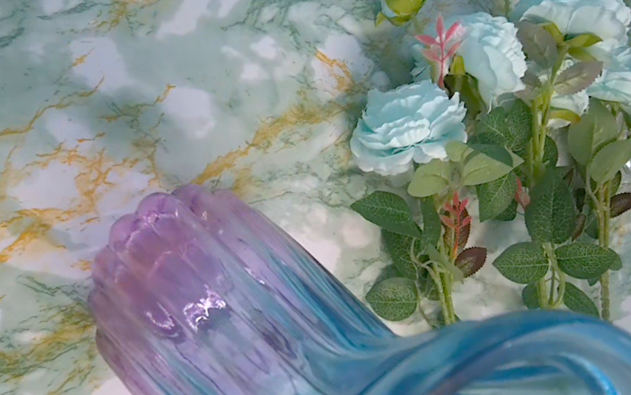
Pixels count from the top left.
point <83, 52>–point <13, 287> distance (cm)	12
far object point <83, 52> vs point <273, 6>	point <273, 6>
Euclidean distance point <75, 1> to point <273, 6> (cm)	12
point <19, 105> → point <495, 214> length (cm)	33
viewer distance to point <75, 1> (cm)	27
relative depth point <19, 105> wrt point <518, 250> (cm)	-16
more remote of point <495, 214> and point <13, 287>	point <495, 214>
